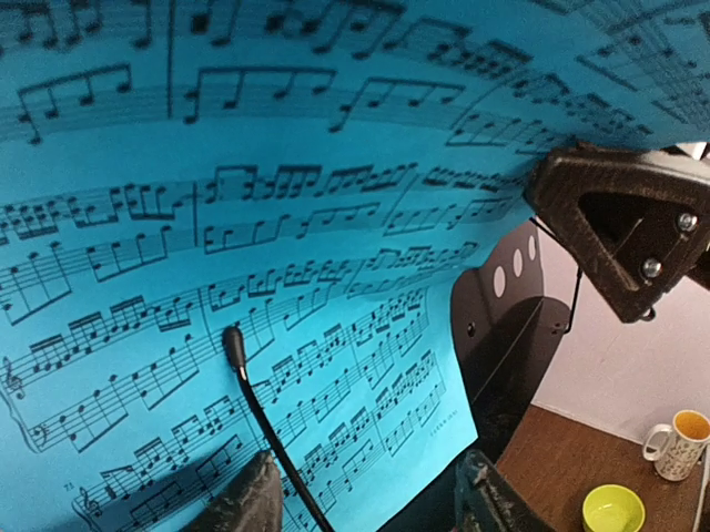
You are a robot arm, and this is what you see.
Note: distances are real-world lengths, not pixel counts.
Pixel (257, 490) and pixel (452, 419) sit about 13.0 centimetres from each other.
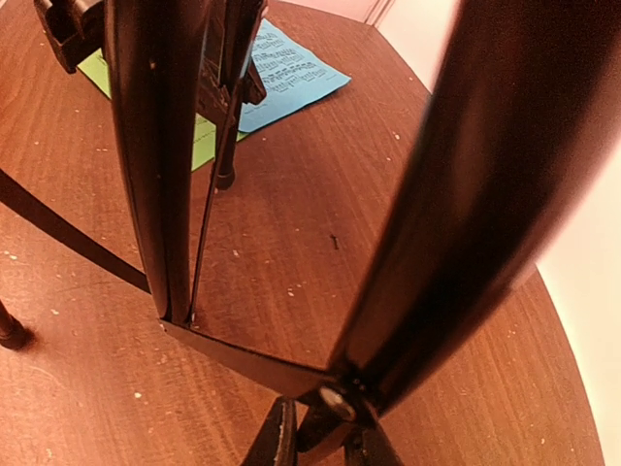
Pixel (121, 354) and pixel (197, 143) sit about 17.8 centimetres from each other.
